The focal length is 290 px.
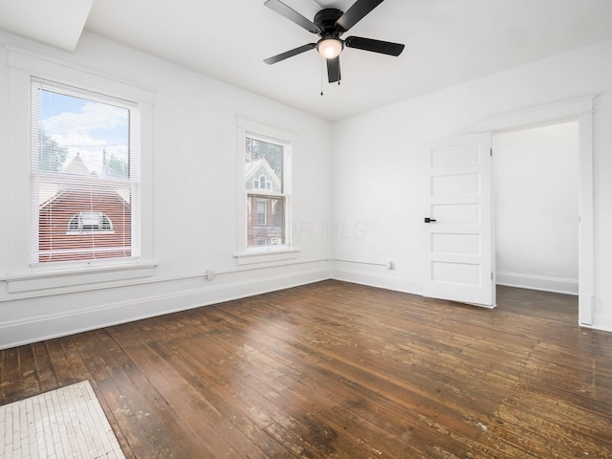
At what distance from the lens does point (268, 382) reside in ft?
6.42

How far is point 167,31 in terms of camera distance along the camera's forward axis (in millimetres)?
2857

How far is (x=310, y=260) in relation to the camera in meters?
5.18

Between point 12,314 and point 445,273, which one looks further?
point 445,273

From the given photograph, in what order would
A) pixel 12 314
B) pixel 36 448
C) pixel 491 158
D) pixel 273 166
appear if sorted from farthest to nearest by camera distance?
1. pixel 273 166
2. pixel 491 158
3. pixel 12 314
4. pixel 36 448

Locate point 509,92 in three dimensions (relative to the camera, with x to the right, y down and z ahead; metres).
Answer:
(2.52, -1.70, 3.59)

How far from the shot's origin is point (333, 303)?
3.88m

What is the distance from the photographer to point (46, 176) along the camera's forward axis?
269 centimetres

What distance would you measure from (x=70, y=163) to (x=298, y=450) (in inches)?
125

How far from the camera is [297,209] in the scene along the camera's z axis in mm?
4977

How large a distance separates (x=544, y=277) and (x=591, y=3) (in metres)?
3.72

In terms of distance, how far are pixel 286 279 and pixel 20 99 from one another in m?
3.68

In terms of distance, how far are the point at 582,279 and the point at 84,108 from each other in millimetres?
5488

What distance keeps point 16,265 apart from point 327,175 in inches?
174

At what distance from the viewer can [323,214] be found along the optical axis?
5.46 metres

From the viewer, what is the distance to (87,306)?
2.89 m

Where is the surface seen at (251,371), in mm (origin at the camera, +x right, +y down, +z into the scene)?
(-393, 1034, 2107)

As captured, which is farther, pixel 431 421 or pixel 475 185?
pixel 475 185

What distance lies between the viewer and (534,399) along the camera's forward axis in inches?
70.0

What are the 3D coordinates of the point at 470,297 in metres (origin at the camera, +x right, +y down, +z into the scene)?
(2.15, 0.89, 3.77)

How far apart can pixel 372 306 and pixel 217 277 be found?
6.84 feet

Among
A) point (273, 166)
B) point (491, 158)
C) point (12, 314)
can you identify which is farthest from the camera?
point (273, 166)

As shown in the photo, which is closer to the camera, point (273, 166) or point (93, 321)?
point (93, 321)
